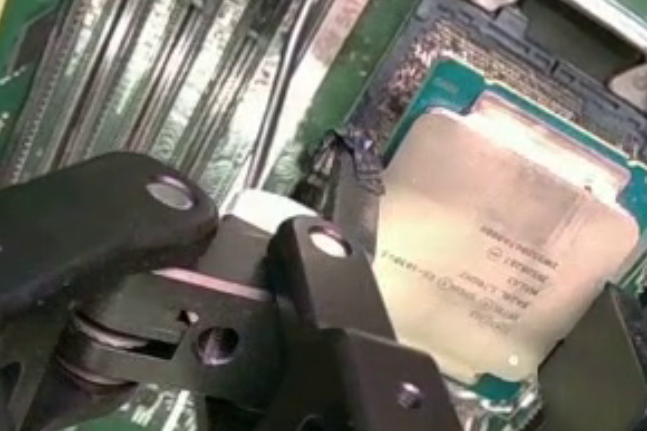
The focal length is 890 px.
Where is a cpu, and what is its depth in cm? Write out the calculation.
Pixel: (514, 228)
Edges: (380, 172), (592, 296)
Span in the image = sqrt((592 - 380)**2 + (296 - 172)**2) = 246 px
Actual span ~ 4.3 cm
Distance from the camera = focal length * actual span / span in the image = 890 * 4.3 / 246 = 15.6 cm
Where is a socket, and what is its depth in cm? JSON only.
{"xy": [418, 52], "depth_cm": 15.3}
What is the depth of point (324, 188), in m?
0.14
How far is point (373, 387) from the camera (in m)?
0.09
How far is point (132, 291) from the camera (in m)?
0.10
